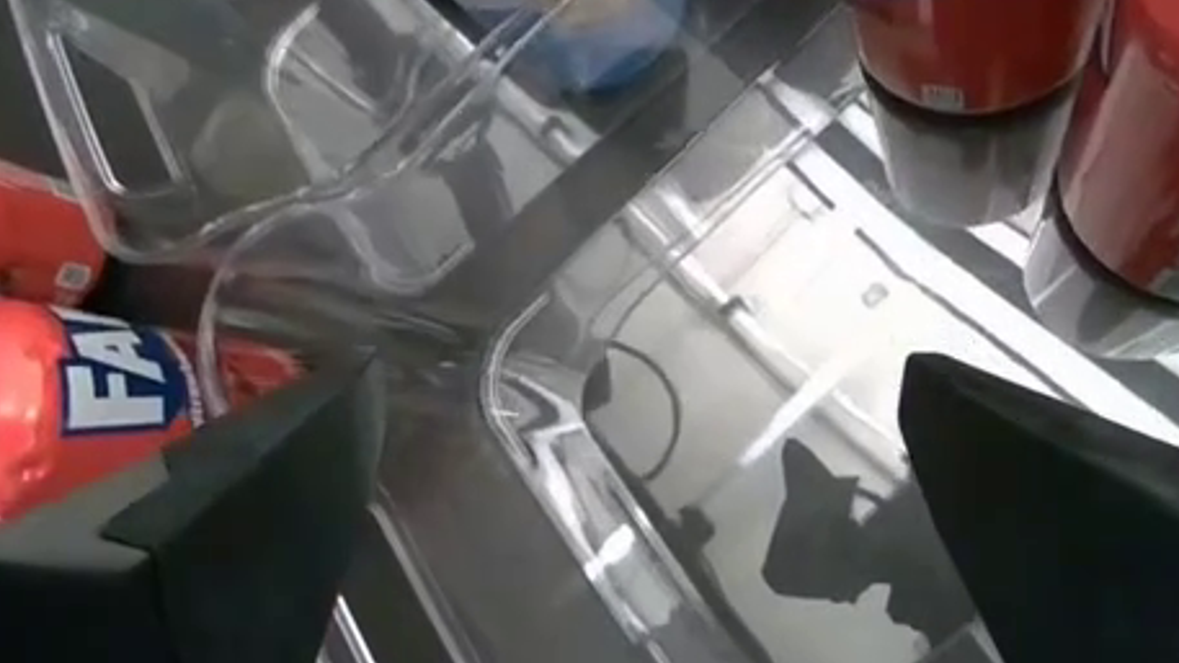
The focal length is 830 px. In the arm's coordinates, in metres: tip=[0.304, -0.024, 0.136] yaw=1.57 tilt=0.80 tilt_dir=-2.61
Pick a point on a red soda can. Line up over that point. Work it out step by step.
Red soda can: at (14, 395)
Going straight down, the gripper lands at: (839, 435)
Error right in the image ≈ -0.171 m
Error up in the image ≈ 0.005 m
Image right, in the arm's axes = (cos(yaw), sin(yaw)) = (cos(1.57), sin(1.57)) = (0.001, 1.000)
Image up, in the arm's axes = (-sin(yaw), cos(yaw)) = (-1.000, 0.001)
Move = error right * image right + error up * image up = -0.171 * (0.001, 1.000) + 0.005 * (-1.000, 0.001) = (-0.005, -0.171) m
New position = tip + move = (0.304, -0.024) + (-0.005, -0.171) = (0.299, -0.195) m
Distance to move = sqrt((-0.005)^2 + (-0.171)^2) = 0.171 m
Lined up before moving (within 0.02 m)? 0.171 >= 0.02, so no
